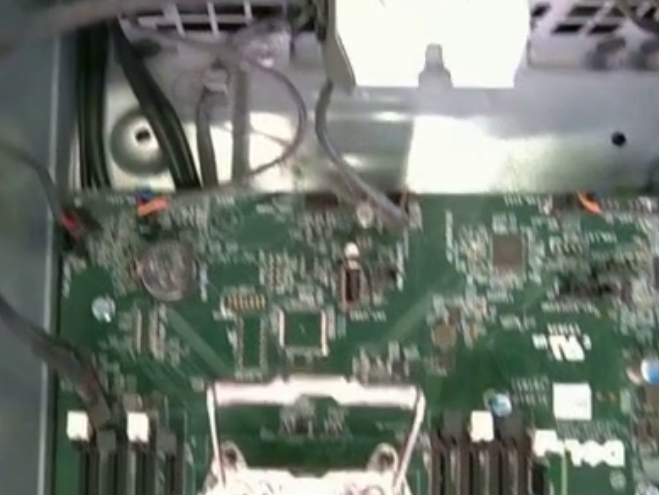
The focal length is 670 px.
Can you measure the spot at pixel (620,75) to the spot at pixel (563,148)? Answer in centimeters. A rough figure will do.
4 cm
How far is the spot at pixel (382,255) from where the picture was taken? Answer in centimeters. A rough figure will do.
25 cm
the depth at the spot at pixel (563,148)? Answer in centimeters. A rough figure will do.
27 cm
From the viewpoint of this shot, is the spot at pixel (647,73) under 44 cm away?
Yes
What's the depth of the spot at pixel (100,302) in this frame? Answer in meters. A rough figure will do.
0.23 m
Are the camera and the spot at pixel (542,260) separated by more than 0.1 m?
Yes
